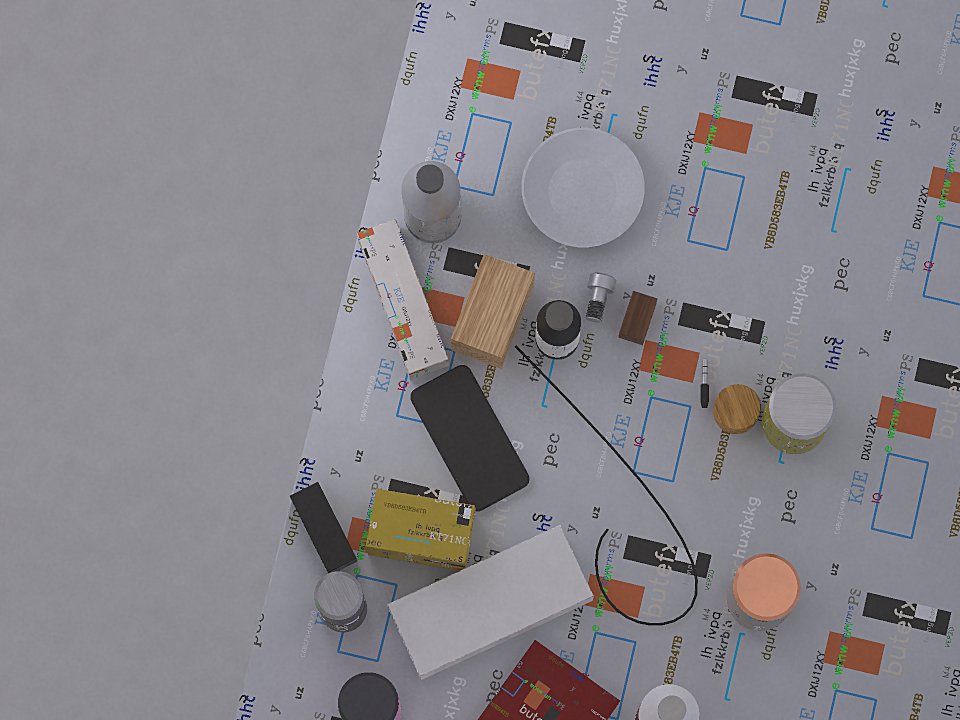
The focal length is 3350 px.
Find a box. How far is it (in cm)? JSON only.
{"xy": [420, 530], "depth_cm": 370.0}
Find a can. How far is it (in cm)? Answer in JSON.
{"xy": [763, 592], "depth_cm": 365.0}
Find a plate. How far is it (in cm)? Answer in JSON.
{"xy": [583, 187], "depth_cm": 384.5}
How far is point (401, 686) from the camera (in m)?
3.74
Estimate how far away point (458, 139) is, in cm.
386.0
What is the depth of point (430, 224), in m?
3.74
